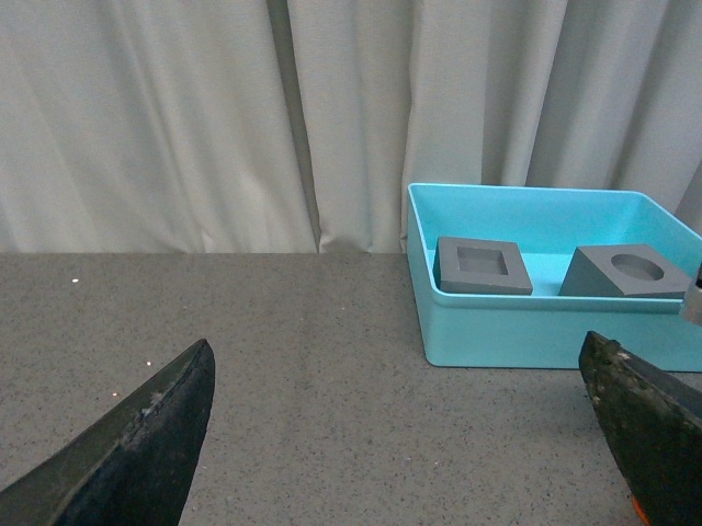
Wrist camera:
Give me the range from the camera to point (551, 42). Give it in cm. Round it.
The camera is 47 centimetres from point (551, 42).
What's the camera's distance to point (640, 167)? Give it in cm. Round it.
Around 60 centimetres.
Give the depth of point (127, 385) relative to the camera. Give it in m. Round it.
The depth is 0.42 metres.
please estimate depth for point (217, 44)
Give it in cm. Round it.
The camera is 47 centimetres from point (217, 44).
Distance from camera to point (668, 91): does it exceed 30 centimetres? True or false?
True.
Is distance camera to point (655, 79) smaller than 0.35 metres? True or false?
False.
